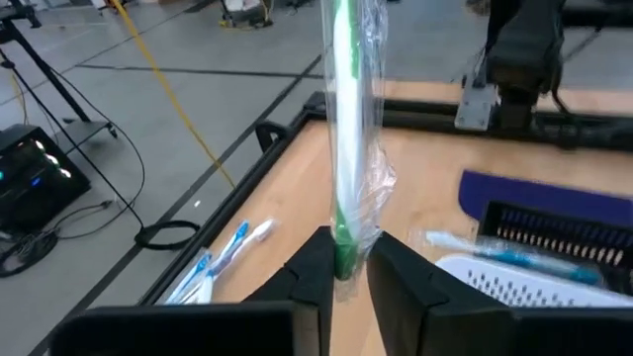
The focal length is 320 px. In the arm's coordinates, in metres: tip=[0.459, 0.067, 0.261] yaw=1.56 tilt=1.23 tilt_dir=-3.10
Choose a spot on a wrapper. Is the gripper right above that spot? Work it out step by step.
Wrapper: at (354, 105)
Where the gripper would land: (348, 236)
Error right in the picture ~ 0.007 m
Error up in the picture ~ 0.016 m
Picture right, in the arm's axes = (cos(yaw), sin(yaw)) = (cos(1.56), sin(1.56)) = (0.011, 1.000)
Picture up, in the arm's axes = (-sin(yaw), cos(yaw)) = (-1.000, 0.011)
Move = error right * picture right + error up * picture up = 0.007 * (0.011, 1.000) + 0.016 * (-1.000, 0.011) = (-0.016, 0.007) m
Goal = tip + move = (0.459, 0.067) + (-0.016, 0.007) = (0.443, 0.074) m
Distance to move = sqrt((-0.016)**2 + 0.007**2) = 0.017 m
Lined up (within 0.02 m)? 0.017 < 0.02, so yes
